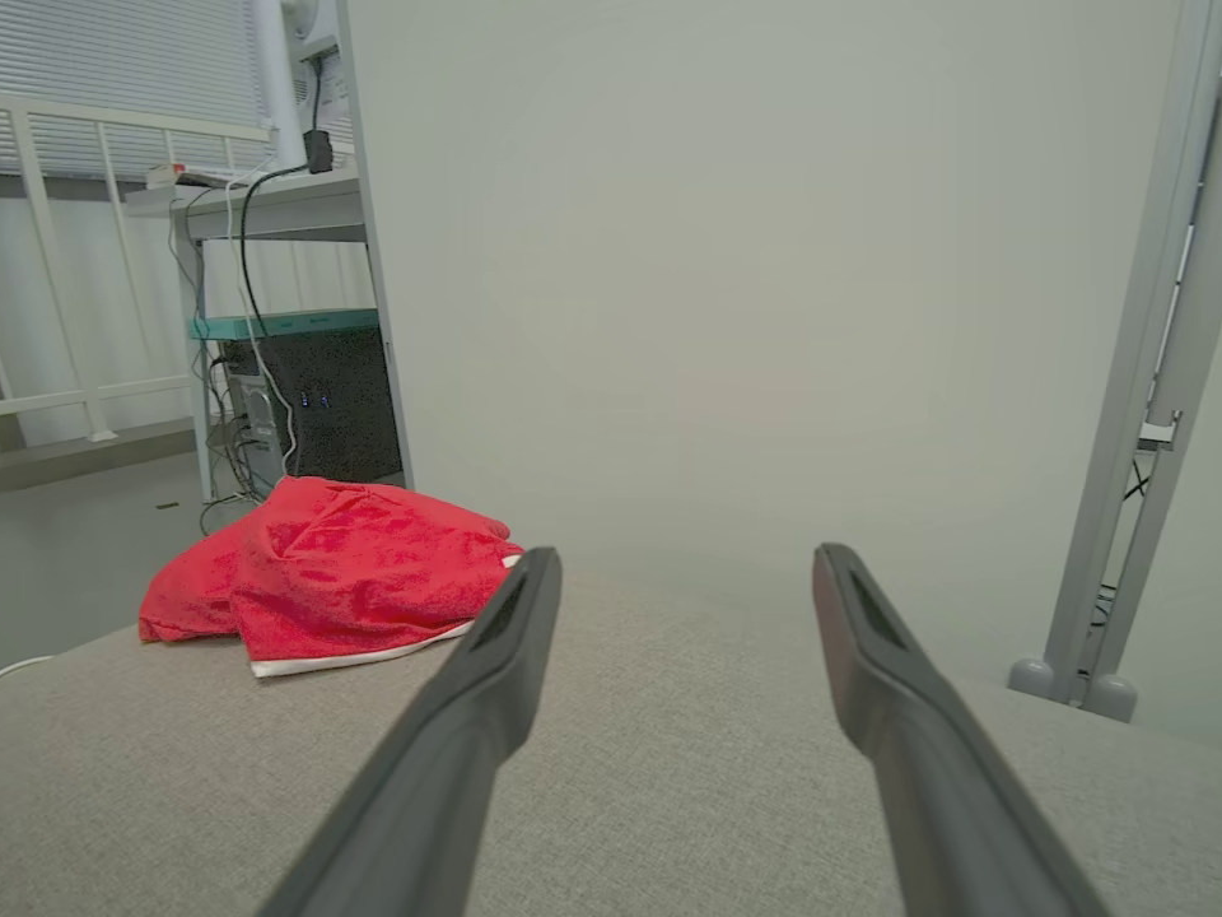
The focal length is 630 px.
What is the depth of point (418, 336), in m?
0.992
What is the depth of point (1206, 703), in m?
0.570
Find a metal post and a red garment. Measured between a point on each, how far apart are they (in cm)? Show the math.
Metal post: pixel (19, 116), depth: about 187.6 cm
Red garment: pixel (353, 575), depth: about 40.1 cm
Offset in the image plane: about 227.5 cm
Depth offset = 187.6 - 40.1 = 147.5 cm
Straight-line distance = sqrt(offset in the image plane^2 + depth offset^2) = sqrt(227.5^2 + 147.5^2) = 271.1 cm
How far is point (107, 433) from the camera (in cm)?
228.8
